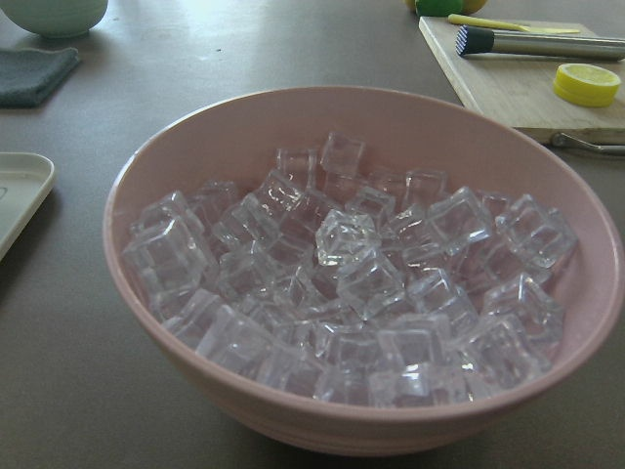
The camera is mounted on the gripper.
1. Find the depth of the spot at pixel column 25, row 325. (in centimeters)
Around 24.6 centimetres.
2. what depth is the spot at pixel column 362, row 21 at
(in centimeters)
The depth is 67.1 centimetres.
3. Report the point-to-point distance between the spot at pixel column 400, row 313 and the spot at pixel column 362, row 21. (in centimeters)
It's about 58.2 centimetres.
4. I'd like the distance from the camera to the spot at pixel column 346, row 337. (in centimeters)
The spot at pixel column 346, row 337 sits about 17.3 centimetres away.
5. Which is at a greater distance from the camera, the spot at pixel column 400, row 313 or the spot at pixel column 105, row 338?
The spot at pixel column 105, row 338 is deeper.
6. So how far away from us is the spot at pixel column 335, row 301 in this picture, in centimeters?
The camera is 21.5 centimetres from the spot at pixel column 335, row 301.
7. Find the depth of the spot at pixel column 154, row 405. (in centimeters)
Close to 21.6 centimetres.
